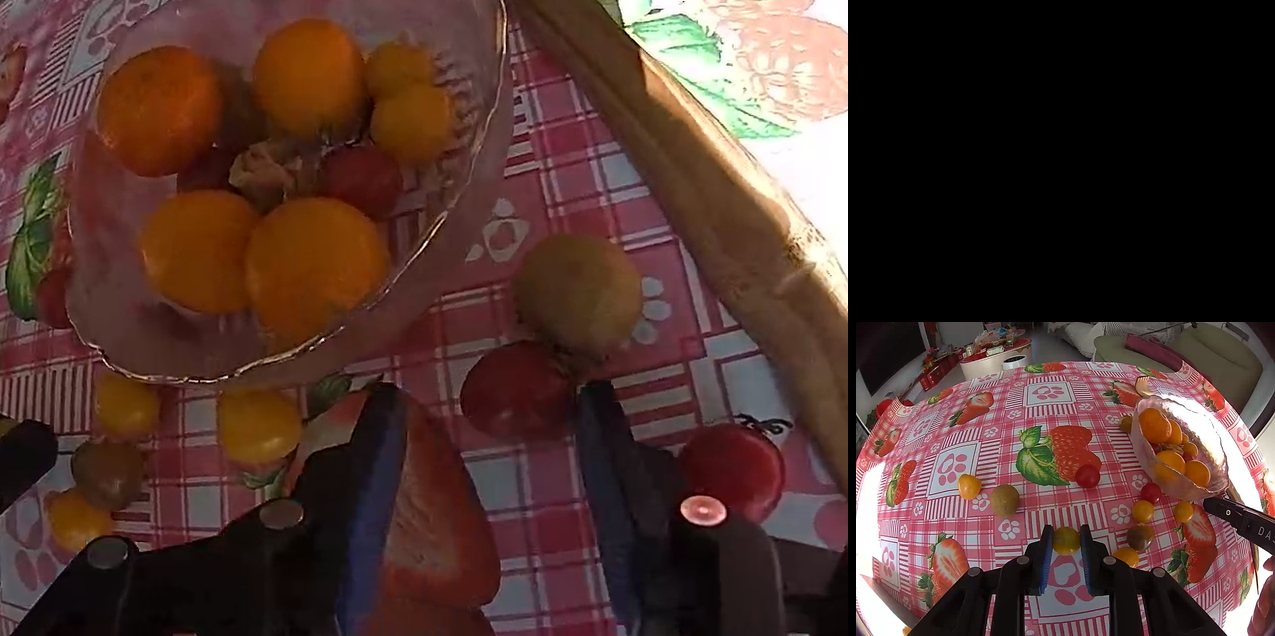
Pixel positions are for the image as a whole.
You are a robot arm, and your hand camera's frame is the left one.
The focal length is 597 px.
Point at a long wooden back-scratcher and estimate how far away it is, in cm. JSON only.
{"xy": [705, 171], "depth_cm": 13.1}
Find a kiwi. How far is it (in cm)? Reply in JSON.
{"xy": [579, 293], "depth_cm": 11.6}
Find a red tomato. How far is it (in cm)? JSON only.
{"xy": [516, 390], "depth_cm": 12.0}
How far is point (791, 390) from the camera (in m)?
0.113
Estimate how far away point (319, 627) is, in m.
0.058
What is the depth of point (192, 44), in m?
0.148
